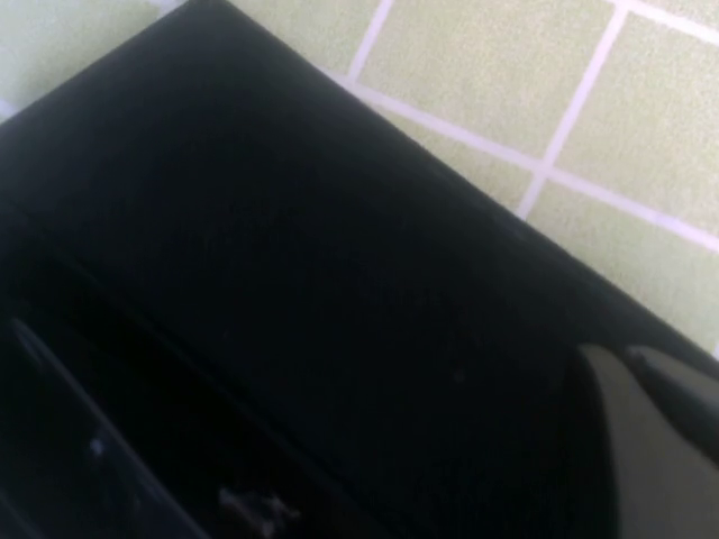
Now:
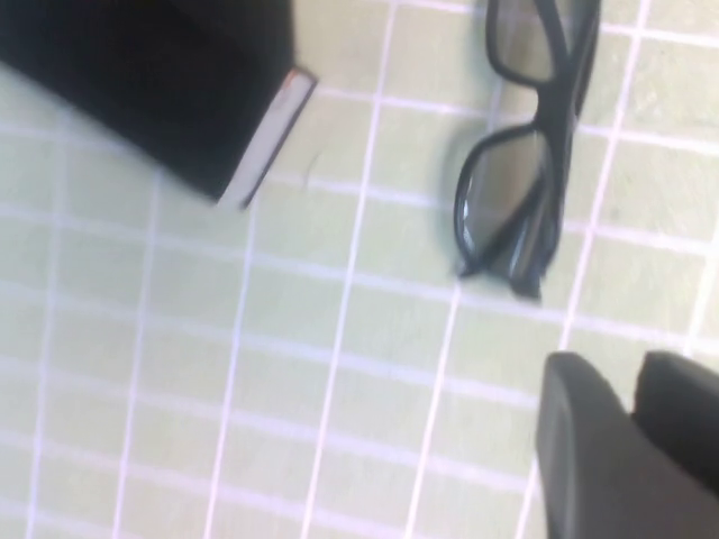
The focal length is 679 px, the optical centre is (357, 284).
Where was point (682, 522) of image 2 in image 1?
on the gripper
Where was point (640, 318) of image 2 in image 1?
out of view
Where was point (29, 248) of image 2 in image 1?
out of view
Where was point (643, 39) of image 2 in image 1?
out of view
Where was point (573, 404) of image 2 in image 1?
on the gripper
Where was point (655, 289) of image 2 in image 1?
out of view
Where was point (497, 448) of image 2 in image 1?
out of view
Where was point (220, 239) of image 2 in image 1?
out of view
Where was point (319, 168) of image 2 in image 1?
out of view
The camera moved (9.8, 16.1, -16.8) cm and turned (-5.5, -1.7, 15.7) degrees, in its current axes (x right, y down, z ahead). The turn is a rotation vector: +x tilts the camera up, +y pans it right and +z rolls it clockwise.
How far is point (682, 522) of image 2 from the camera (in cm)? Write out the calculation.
In image 1: it moves with the camera, so can't triangulate
Depth ≈ 6.8 cm
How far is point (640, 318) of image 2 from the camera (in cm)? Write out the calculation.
In image 1: out of view, so can't triangulate
Depth ≈ 29.3 cm
